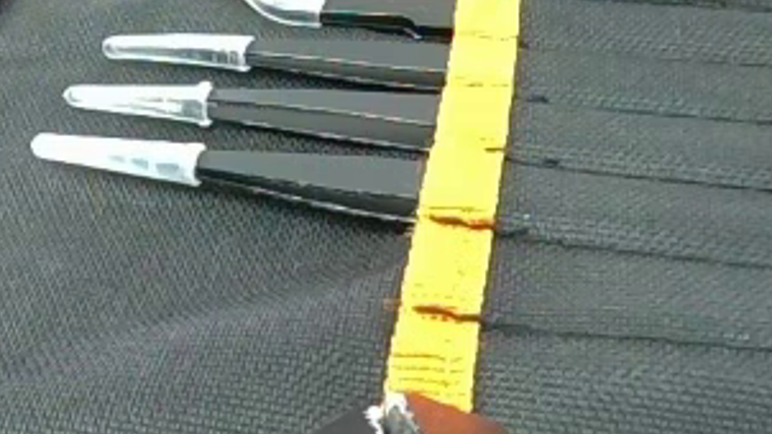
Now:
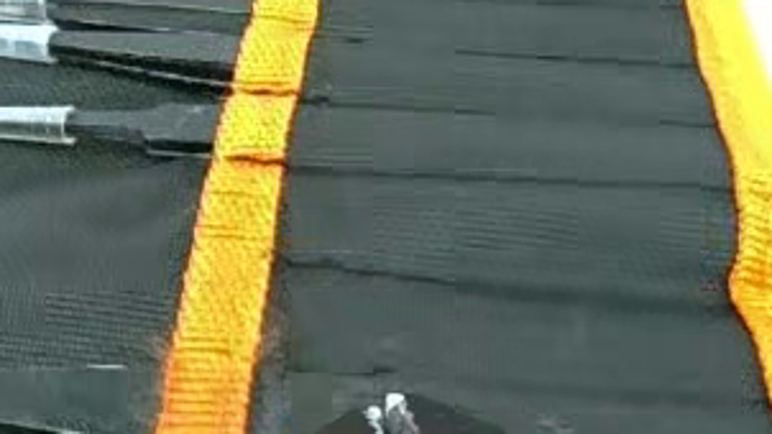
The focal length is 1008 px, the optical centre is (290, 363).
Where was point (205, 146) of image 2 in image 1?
[390, 291]
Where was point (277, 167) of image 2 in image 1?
[473, 323]
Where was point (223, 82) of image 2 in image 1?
[402, 215]
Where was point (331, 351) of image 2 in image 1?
out of view
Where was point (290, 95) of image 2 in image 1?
[483, 228]
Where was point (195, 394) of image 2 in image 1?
out of view
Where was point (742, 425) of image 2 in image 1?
out of view
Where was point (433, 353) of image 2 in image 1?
out of view
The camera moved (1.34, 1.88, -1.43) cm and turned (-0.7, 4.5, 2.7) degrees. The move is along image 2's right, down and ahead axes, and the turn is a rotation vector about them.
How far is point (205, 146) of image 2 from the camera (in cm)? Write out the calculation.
In image 1: (390, 291)
Lens distortion: small
With the camera's turn undone = (390, 291) rotated by (0.7, -4.5, -2.7) degrees = (307, 276)
Disparity in y = 276 - 146 = 130 px
Pixels from centre = 276 - 363 = -87 px
Depth = (focal length * move down - pixels from centre * move ahead) / disparity = (1008 * 1.88 - (-87) * (-1.43)) / 130 = (1895.04 - 124.41) / 130 = 1770.63 / 130 = 13.6 cm
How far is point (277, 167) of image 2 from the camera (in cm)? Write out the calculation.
In image 1: (473, 323)
Lens distortion: small
With the camera's turn undone = (473, 323) rotated by (0.7, -4.5, -2.7) degrees = (390, 305)
Disparity in y = 305 - 167 = 138 px
Pixels from centre = 305 - 363 = -58 px
Depth = (focal length * move down - pixels from centre * move ahead) / disparity = (1008 * 1.88 - (-58) * (-1.43)) / 138 = (1895.04 - 82.94) / 138 = 1812.1 / 138 = 13.1 cm
